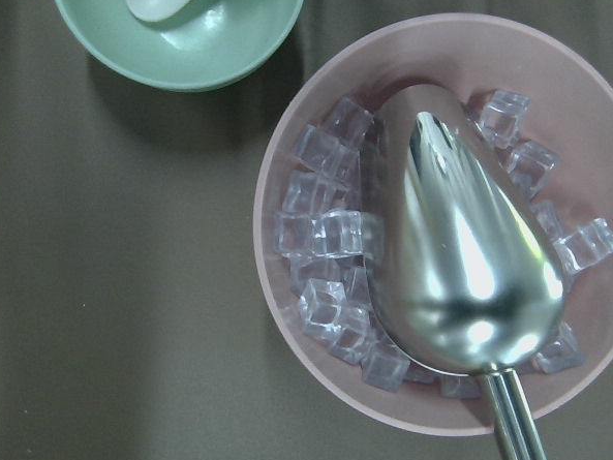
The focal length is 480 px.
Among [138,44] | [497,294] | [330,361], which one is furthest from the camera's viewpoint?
[138,44]

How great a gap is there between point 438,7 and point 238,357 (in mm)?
271

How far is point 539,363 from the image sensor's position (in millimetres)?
254

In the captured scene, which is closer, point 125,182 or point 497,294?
point 497,294

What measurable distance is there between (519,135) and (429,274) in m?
0.120

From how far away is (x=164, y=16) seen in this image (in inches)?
11.73

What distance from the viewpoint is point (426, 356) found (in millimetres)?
232

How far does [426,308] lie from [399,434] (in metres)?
0.140

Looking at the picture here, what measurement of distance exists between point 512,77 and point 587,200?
8.3cm

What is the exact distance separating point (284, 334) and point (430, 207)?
0.094 metres

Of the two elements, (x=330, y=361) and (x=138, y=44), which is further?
(x=138, y=44)

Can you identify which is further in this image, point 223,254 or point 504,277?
point 223,254

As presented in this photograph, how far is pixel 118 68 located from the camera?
252 mm

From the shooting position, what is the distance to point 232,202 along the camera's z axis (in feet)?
1.023

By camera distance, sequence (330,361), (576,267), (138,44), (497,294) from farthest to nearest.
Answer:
(138,44) → (576,267) → (330,361) → (497,294)

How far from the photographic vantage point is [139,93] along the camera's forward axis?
0.306m

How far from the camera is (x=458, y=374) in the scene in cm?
23.5

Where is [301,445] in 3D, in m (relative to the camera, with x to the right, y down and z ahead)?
(-0.003, 0.143, 0.316)

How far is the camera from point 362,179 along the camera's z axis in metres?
0.269

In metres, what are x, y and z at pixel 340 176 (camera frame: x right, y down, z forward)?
(0.019, -0.030, 0.270)

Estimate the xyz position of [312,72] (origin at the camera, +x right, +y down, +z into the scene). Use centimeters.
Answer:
(0.4, -10.4, 31.9)

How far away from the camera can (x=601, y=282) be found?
0.850ft

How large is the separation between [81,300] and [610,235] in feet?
1.023
